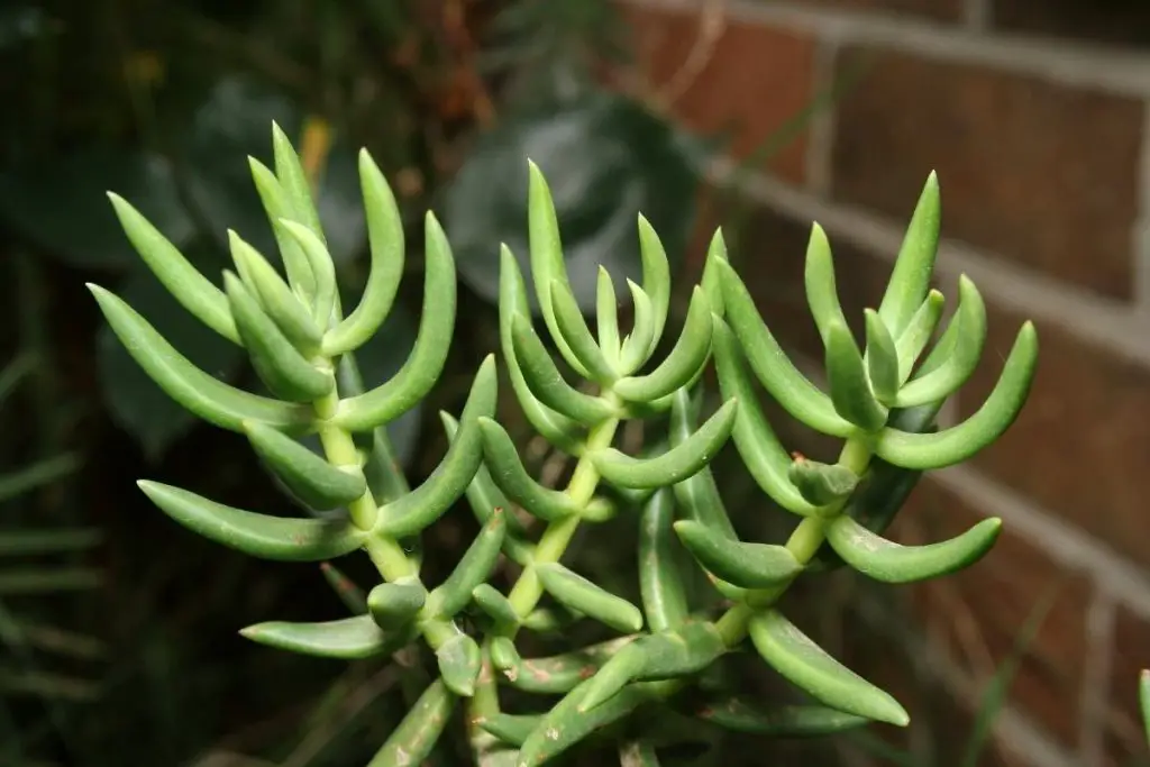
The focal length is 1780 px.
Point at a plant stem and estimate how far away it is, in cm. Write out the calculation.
Pixel: (565, 526)
Opposite edges: (510, 633), (611, 394)
Size in pixels = √((611 - 510)² + (633 - 394)²) = 259 px
Physical size ≈ 6.4 cm
Depth = focal length × physical size / size in pixels = 1780 × 6.4 / 259 = 44.0 cm
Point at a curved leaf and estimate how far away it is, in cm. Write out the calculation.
Pixel: (254, 528)
Opposite edges: (139, 486), (355, 548)
Size in pixels = √((355 - 139)² + (548 - 486)²) = 225 px
Physical size ≈ 5.2 cm
Depth = focal length × physical size / size in pixels = 1780 × 5.2 / 225 = 41.1 cm
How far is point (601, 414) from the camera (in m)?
0.425
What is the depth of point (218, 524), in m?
0.411
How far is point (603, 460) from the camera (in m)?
0.426
